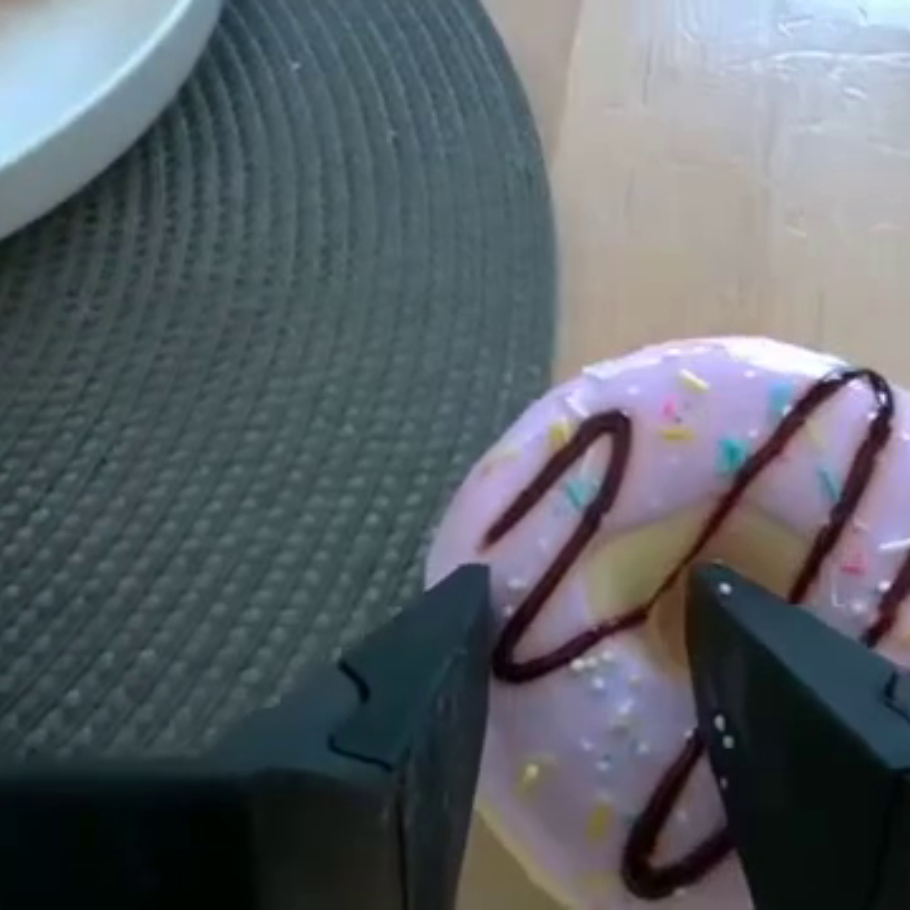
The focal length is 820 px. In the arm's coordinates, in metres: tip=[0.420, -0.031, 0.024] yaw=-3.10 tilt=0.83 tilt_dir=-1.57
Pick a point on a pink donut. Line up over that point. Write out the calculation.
Pink donut: pixel (774, 468)
Where the gripper would land: (586, 605)
Offset right in the image: about 0.023 m
Offset up in the image: about 0.013 m
Image right, in the arm's axes = (cos(yaw), sin(yaw)) = (cos(-3.10), sin(-3.10)) = (-0.999, -0.042)
Image up, in the arm's axes = (-sin(yaw), cos(yaw)) = (0.042, -0.999)
Move = offset right * image right + offset up * image up = 0.023 * (-0.999, -0.042) + 0.013 * (0.042, -0.999) = (-0.022, -0.014) m
New position = tip + move = (0.420, -0.031) + (-0.022, -0.014) = (0.398, -0.045) m
Distance to move = sqrt((-0.022)^2 + (-0.014)^2) = 0.026 m
Lined up to begin with (within 0.02 m)? 0.026 >= 0.02, so no
